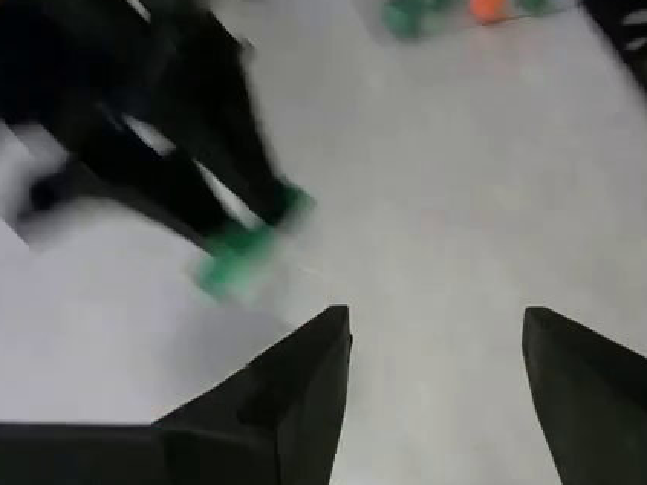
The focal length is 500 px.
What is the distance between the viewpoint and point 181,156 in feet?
0.806

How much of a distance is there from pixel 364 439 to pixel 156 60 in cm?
20.9

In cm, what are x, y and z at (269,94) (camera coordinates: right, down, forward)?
(-4.6, -13.2, 44.9)

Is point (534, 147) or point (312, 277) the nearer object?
point (312, 277)

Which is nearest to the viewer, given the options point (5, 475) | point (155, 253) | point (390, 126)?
point (5, 475)

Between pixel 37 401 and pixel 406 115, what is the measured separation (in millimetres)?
329

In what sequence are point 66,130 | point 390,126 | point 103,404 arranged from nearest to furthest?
point 66,130, point 103,404, point 390,126

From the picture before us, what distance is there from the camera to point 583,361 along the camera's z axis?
0.236 feet

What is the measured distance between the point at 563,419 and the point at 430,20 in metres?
0.490

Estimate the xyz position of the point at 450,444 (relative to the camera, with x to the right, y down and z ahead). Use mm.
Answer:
(69, 109, 260)

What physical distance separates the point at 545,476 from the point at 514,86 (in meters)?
0.321

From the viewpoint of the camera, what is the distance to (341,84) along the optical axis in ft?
1.468

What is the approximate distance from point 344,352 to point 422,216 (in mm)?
267

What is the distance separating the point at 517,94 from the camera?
16.45 inches

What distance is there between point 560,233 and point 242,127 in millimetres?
236

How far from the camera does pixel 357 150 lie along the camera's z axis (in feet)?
1.306

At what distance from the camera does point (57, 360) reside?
317mm

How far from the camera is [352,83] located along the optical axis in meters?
0.447

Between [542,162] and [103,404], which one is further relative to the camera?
[542,162]

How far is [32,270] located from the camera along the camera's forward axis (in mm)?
359

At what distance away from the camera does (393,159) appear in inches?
15.29

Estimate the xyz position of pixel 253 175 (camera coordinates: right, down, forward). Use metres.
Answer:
(-0.028, -0.028, 0.207)

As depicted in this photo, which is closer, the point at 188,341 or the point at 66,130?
the point at 66,130
